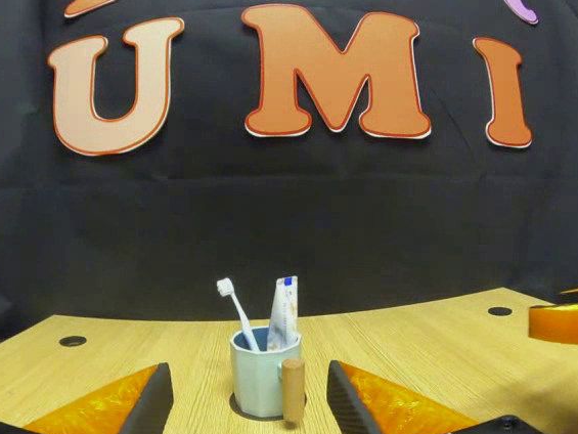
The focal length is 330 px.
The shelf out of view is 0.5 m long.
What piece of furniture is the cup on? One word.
Table
Which is closer to the camera if you compare point [113, 130] and the little wooden handle near [293, 390]? Reply in plain English.
The little wooden handle near [293, 390] is nearer.
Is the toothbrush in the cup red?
No, the toothbrush is white.
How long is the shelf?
The shelf is 0.5 m long.
need distance the toothpaste near [283, 312] to point [189, 202]
Reply in plain English.
Straight line: 35.1 centimeters.
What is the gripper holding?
Nothing
Point [189, 202] vs the toothpaste near [283, 312]: how much deeper into the scene is the first? Reply in plain English.
It's 25.6 centimeters deeper.
